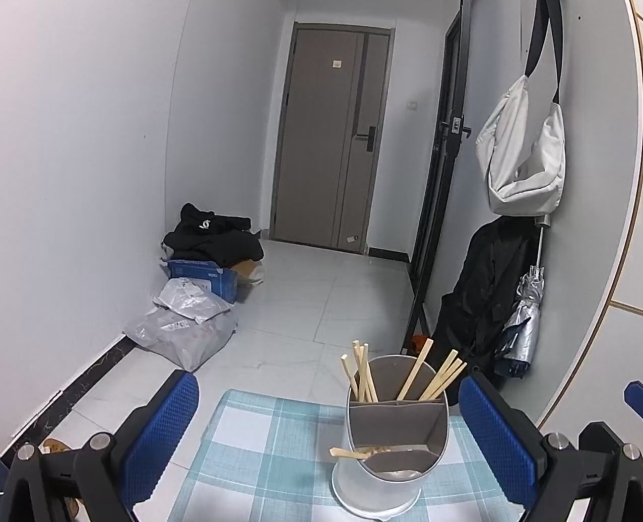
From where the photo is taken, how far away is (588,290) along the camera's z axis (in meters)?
0.377

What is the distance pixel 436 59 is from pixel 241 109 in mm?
1623

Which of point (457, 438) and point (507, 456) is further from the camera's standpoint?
point (457, 438)

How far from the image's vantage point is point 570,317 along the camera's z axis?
0.416 m

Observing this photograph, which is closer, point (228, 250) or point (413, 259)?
point (228, 250)

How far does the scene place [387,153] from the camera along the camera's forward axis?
2408mm

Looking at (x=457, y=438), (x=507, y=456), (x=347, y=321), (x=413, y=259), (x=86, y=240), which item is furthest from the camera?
(x=413, y=259)

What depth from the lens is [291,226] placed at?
2755 millimetres

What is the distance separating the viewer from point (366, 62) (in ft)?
7.153

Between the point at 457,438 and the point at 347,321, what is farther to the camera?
the point at 347,321

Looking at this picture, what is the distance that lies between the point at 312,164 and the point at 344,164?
0.272m

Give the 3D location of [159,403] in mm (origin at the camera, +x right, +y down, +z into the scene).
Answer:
(-49, 42, 77)

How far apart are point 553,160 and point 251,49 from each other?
79.45 inches

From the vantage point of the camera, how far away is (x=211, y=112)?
59.21 inches

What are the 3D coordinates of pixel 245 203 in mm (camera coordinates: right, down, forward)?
(-580, -444, 2299)

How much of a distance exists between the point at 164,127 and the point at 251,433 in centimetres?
126.2

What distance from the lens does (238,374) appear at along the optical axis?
1088 mm

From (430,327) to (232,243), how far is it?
1013 mm

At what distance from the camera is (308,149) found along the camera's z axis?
250.8cm

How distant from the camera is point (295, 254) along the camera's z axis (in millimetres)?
2491

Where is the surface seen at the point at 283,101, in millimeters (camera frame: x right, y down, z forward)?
(-317, -1356, 2378)

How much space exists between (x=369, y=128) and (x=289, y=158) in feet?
2.359

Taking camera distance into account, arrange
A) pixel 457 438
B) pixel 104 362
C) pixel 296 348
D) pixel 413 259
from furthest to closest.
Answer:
1. pixel 413 259
2. pixel 296 348
3. pixel 104 362
4. pixel 457 438
